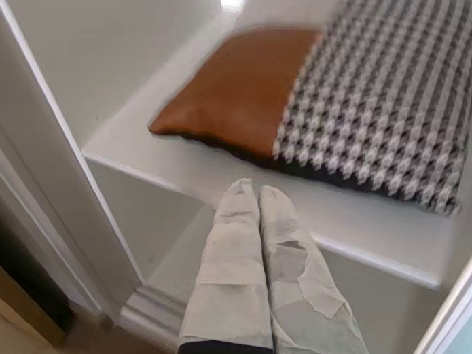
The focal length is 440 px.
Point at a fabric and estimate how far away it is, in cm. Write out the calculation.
Position in the image: (373, 130)
Edges: (304, 65), (471, 107)
Apparent size = sqrt((471 - 304)^2 + (107 - 65)^2) = 172 px
Actual size ≈ 22.5 cm
Distance from the camera = focal length * actual size / apparent size = 440 * 22.5 / 172 = 57.6 cm
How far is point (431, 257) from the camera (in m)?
0.529
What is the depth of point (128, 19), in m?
0.722
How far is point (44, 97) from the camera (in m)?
0.652
